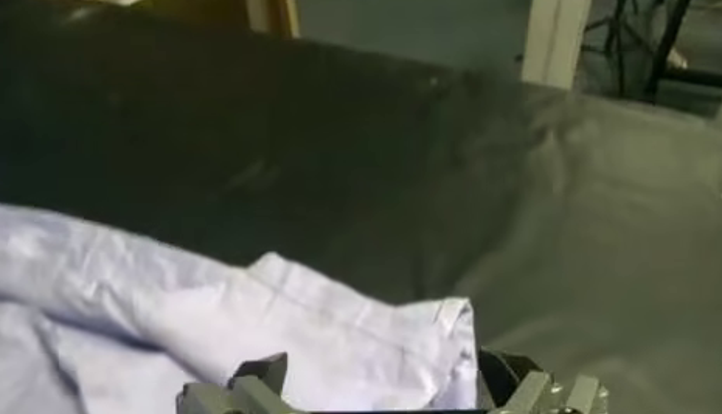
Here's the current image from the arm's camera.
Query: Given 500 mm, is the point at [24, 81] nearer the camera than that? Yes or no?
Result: no
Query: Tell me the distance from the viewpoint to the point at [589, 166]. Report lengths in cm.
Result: 44 cm
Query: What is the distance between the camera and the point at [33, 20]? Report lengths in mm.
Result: 751 mm
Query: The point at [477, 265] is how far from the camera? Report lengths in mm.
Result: 361 mm
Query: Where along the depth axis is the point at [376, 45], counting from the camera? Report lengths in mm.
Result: 2634 mm
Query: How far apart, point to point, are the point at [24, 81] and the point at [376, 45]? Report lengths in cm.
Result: 218 cm
